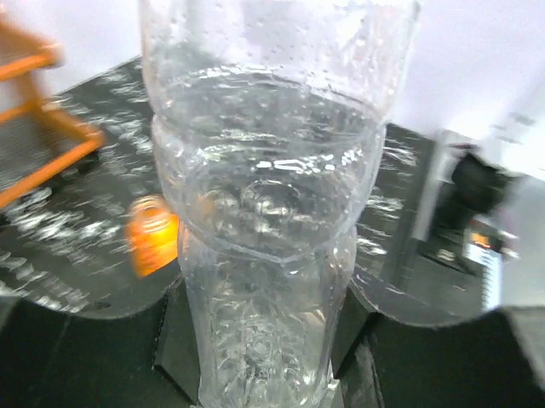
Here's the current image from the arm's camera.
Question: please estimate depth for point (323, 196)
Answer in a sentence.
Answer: Point (323, 196) sits about 8.6 cm away.

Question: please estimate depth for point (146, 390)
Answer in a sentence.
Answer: Point (146, 390) sits about 6.9 cm away.

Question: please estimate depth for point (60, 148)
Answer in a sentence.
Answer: Point (60, 148) sits about 57.9 cm away.

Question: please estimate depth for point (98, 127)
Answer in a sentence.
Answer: Point (98, 127) sits about 63.2 cm away.

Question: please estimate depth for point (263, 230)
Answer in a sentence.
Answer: Point (263, 230) sits about 8.5 cm away.

